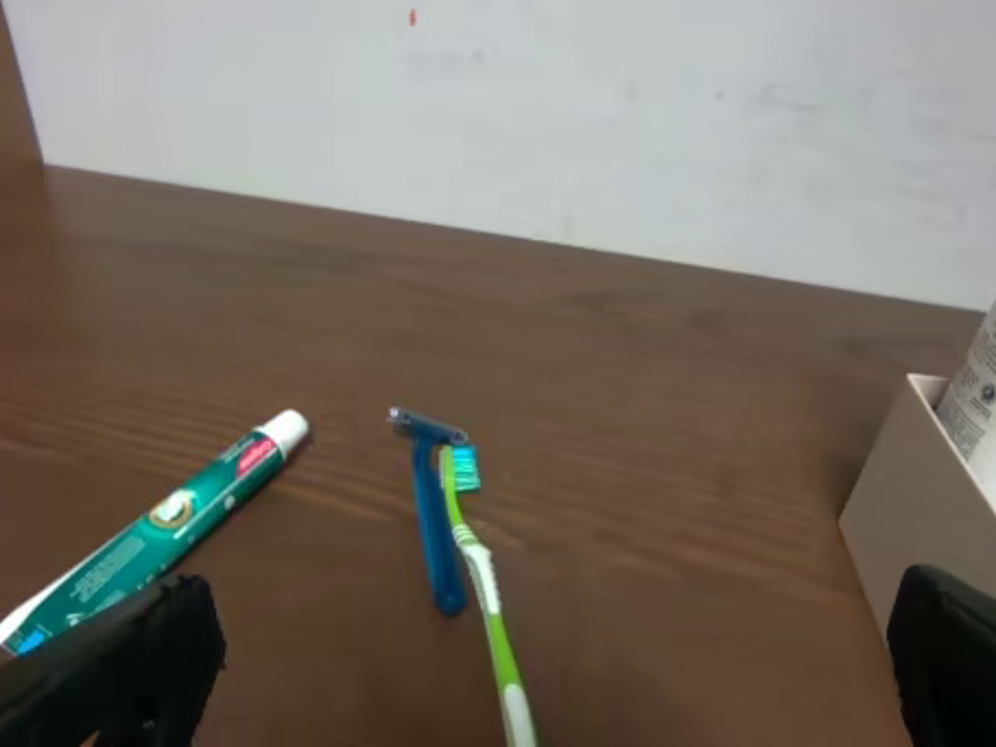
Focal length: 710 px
Suppose a camera move to centre the teal toothpaste tube is too large. Which side of centre will the teal toothpaste tube end up on, right or left? right
If the robot kept only the right half of the image, would the teal toothpaste tube still be visible? no
Which vertical edge of the picture, left or right, is furthest from the white cap seen at (287, 427)? right
